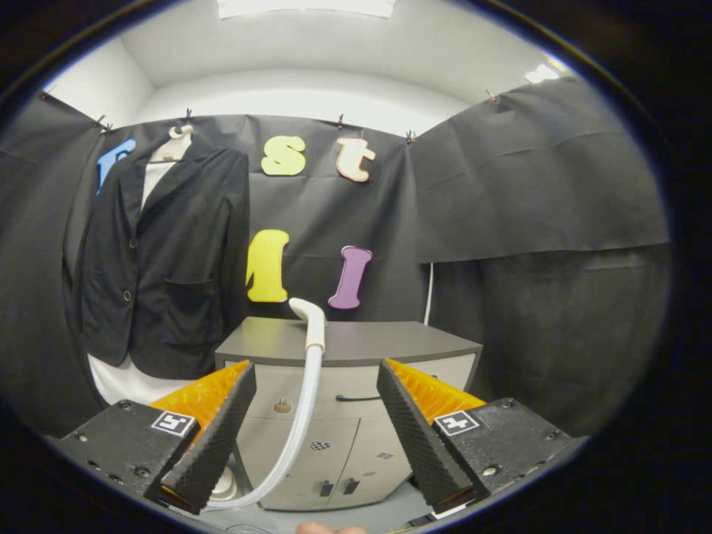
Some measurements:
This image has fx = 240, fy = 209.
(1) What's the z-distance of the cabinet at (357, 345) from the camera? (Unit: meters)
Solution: roughly 0.450 meters
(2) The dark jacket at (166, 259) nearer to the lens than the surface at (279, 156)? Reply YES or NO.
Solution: YES
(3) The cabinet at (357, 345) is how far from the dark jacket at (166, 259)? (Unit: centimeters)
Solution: roughly 42.5 centimeters
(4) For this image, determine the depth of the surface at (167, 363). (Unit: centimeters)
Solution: roughly 31.0 centimeters
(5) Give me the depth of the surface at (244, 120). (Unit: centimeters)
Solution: roughly 82.2 centimeters
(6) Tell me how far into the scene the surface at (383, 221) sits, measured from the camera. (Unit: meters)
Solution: roughly 1.076 meters
